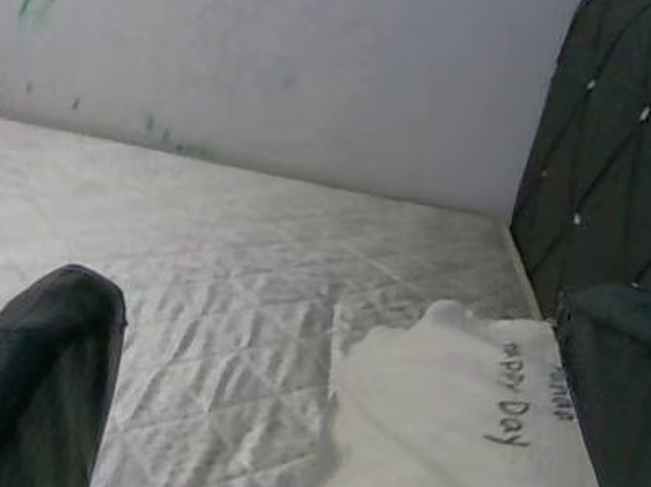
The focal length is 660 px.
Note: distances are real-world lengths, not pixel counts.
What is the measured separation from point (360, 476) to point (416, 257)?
0.74 metres

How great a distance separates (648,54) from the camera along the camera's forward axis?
2.927ft

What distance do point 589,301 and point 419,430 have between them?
444 millimetres

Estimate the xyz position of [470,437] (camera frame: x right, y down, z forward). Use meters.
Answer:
(0.108, 0.146, 0.497)

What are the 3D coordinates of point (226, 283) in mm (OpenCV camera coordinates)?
(-149, 61, 996)

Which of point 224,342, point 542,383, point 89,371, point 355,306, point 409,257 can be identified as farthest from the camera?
point 409,257

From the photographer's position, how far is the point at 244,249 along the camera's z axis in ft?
3.67

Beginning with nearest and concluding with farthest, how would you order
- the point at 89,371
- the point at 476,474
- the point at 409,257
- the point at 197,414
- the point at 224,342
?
the point at 89,371
the point at 476,474
the point at 197,414
the point at 224,342
the point at 409,257

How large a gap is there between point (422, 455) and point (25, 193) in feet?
3.13

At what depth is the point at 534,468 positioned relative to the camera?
18.16 inches

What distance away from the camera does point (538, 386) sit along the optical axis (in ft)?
1.81

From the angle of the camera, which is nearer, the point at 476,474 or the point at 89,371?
the point at 89,371

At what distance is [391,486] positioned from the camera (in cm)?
47.2

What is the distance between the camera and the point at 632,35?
0.97 metres

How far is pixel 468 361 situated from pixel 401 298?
0.45 metres

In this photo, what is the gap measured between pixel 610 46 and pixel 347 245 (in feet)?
1.72

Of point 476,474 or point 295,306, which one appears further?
point 295,306

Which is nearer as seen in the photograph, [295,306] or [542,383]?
[542,383]

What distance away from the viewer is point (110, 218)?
1137 mm

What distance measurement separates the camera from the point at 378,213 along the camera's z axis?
1388mm

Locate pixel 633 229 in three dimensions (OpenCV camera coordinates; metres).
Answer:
(0.365, -0.016, 0.805)

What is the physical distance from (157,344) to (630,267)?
572 mm

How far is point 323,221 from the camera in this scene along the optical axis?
4.262 ft
